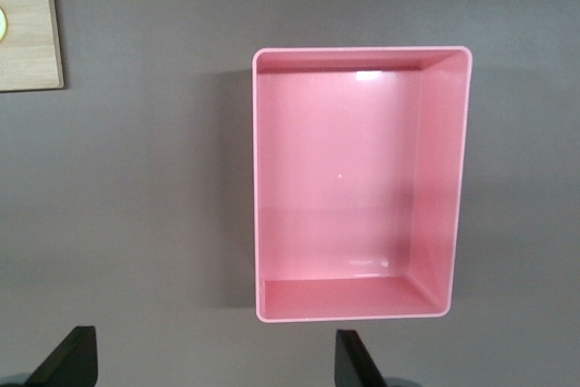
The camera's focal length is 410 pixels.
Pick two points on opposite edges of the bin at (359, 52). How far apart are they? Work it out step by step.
Real size ≈ 25.6 cm
Opposite edges: (255, 185), (460, 183)
Size in the image = √((460 − 255)² + (185 − 183)²) = 205 px
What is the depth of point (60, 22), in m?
0.517
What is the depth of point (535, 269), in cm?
60.2
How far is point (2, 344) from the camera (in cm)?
60.3
